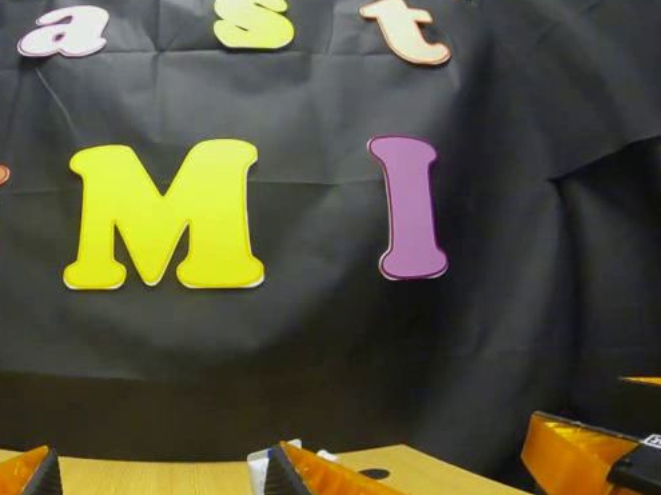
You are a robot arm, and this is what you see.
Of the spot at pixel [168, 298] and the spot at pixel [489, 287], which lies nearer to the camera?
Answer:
the spot at pixel [168, 298]
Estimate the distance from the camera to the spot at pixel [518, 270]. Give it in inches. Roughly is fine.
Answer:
about 30 in
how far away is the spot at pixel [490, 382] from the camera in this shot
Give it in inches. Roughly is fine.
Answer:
about 28 in
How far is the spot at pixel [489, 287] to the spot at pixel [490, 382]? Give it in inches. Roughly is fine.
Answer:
about 7 in
